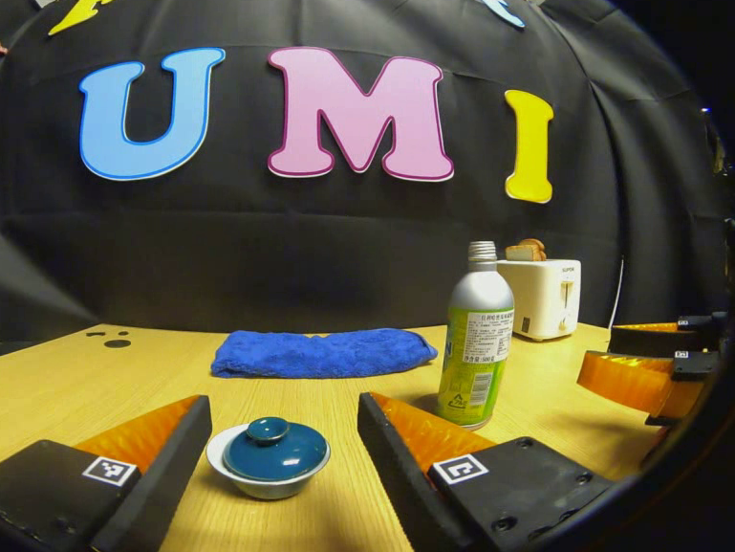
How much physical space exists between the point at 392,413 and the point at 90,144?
68.9 centimetres

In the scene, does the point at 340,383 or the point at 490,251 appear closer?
the point at 490,251

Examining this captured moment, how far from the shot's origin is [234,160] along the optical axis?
0.48m

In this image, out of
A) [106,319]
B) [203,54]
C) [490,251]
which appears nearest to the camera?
[490,251]

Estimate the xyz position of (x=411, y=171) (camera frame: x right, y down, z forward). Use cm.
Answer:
(9.5, -22.5, 56.0)

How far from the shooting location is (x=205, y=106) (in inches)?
16.81

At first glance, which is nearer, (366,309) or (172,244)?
(172,244)

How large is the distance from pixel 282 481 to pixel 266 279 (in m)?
0.48

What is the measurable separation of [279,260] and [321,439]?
43.9 cm

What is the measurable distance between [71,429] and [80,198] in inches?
20.60

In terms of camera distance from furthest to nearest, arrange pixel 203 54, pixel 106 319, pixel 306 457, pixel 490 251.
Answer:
pixel 106 319
pixel 203 54
pixel 490 251
pixel 306 457

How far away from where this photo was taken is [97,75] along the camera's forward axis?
299 millimetres

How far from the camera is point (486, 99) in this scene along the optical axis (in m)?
0.56

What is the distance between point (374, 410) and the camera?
13.4cm

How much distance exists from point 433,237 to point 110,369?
0.66 meters

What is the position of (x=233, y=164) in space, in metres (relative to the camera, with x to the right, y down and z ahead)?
(-0.237, -0.236, 0.483)

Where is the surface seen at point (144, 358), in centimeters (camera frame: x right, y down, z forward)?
(-36.8, 17.3, 40.0)

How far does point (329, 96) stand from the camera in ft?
1.61

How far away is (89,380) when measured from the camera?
0.870 feet

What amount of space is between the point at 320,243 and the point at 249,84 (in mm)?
390

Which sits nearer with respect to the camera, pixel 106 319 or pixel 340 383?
pixel 340 383

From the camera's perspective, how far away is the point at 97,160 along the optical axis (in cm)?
37.0

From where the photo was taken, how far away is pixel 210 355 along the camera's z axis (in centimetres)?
47.3
